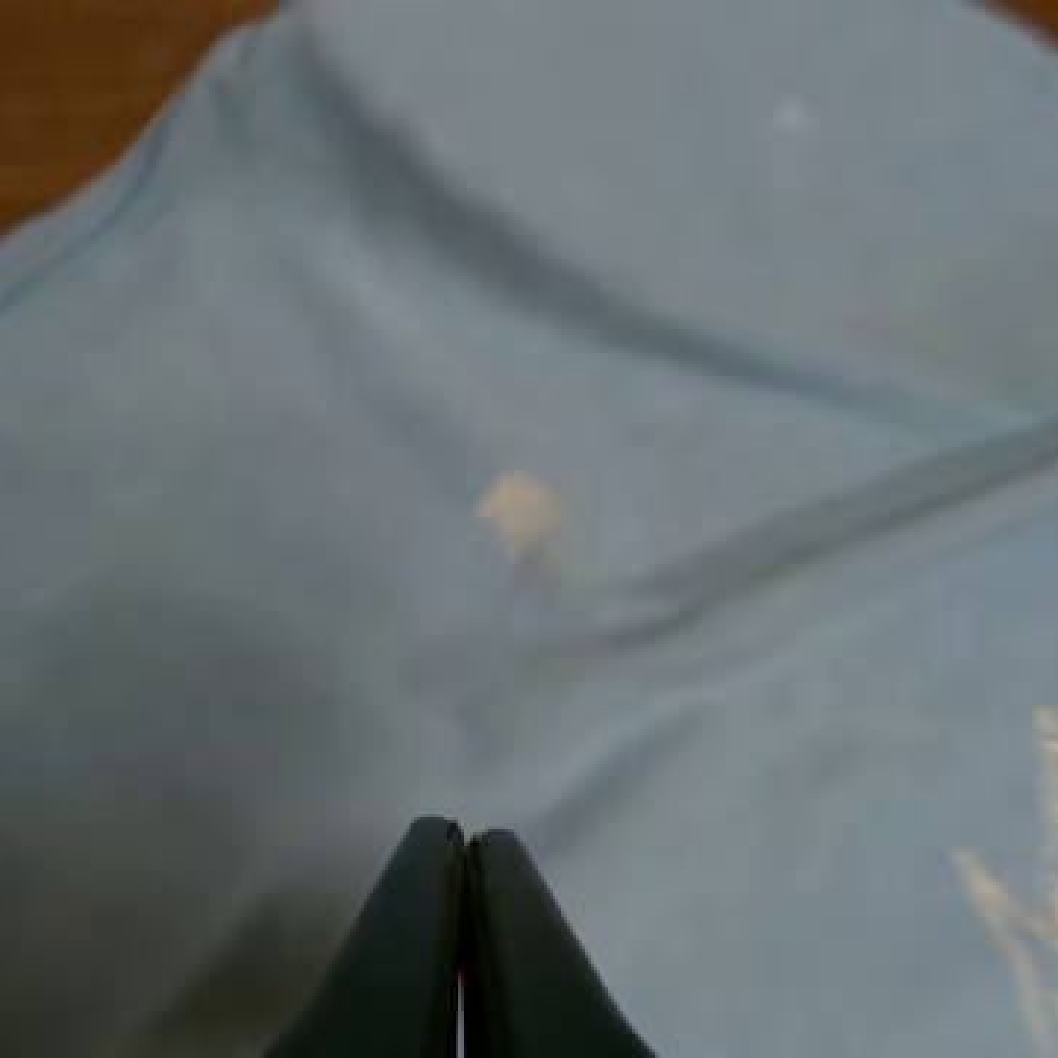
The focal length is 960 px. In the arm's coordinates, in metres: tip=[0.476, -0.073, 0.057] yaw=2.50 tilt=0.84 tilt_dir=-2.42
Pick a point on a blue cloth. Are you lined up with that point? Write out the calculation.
Blue cloth: pixel (703, 442)
Spot straight below the gripper: (374, 875)
Gap right in the picture ≈ 0.063 m
Gap up in the picture ≈ 0.083 m
Picture right, in the arm's axes = (cos(yaw), sin(yaw)) = (cos(2.50), sin(2.50)) = (-0.801, 0.598)
Picture up, in the arm's axes = (-sin(yaw), cos(yaw)) = (-0.598, -0.801)
Move = gap right × picture right + gap up × picture up = 0.063 × (-0.801, 0.598) + 0.083 × (-0.598, -0.801) = (-0.100, -0.029) m
New position = tip + move = (0.476, -0.073) + (-0.100, -0.029) = (0.376, -0.102) m
Distance to move = √((-0.100)² + (-0.029)²) = 0.104 m
Lined up (within 0.02 m)? 0.104 ≥ 0.02, so no
